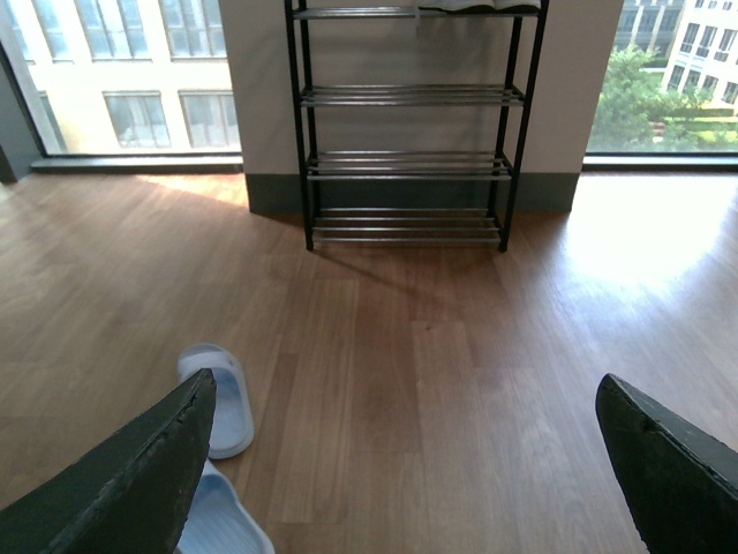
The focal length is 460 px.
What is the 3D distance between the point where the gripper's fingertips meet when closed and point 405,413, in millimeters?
660

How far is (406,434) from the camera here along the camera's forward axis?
699mm

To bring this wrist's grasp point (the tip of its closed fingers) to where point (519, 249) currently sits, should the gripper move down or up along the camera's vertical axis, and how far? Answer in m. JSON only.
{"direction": "up", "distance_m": 0.105}

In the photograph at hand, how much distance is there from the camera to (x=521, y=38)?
107.6cm

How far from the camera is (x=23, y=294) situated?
39.89 inches

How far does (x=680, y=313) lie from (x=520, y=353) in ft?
1.25

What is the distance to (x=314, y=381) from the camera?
790 mm

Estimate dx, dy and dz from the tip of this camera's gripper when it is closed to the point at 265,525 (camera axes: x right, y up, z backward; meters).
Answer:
(-0.141, -0.290, -0.486)

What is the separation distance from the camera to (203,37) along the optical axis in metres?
1.45

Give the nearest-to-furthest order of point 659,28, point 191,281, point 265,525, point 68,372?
point 265,525, point 68,372, point 191,281, point 659,28

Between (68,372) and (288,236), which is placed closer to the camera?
(68,372)

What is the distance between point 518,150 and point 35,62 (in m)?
1.56

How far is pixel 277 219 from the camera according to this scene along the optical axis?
131.7 centimetres

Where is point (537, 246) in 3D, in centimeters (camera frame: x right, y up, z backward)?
(43.0, 9.2, -117.0)

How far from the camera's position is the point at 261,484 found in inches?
25.04

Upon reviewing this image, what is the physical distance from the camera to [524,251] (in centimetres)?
114.8

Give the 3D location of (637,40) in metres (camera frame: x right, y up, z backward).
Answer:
(0.811, 0.731, -1.376)

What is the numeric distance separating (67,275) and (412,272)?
816 millimetres

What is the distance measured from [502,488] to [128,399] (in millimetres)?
605

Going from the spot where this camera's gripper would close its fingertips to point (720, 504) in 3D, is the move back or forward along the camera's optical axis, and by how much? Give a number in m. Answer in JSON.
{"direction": "back", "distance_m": 0.032}

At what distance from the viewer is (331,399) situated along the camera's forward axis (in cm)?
75.6

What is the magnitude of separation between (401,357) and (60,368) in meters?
0.62

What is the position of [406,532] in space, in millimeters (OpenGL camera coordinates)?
(47, -316, -576)

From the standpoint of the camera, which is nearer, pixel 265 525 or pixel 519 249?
pixel 265 525

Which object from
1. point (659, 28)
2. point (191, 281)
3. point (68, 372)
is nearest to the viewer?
point (68, 372)

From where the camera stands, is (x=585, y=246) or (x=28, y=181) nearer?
(x=585, y=246)

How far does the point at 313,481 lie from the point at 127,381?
39.1 cm
